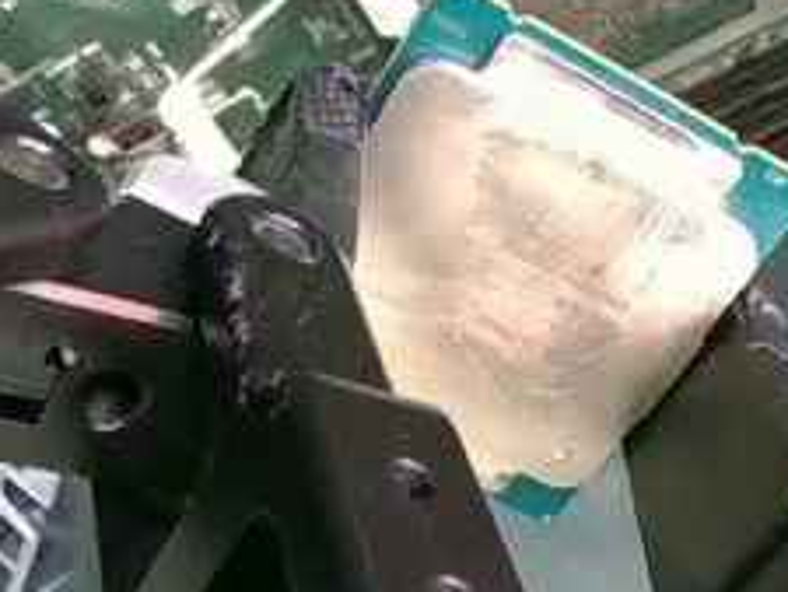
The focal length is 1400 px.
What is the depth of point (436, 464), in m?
0.090
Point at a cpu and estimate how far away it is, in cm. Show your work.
Pixel: (527, 257)
Edges: (361, 161), (688, 358)
Size in pixels = sqrt((688 - 361)**2 + (358 - 161)**2) = 382 px
Real size ~ 4.1 cm
Depth = focal length * real size / size in pixels = 1400 * 4.1 / 382 = 15.0 cm
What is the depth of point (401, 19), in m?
0.299
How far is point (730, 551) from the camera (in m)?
0.131
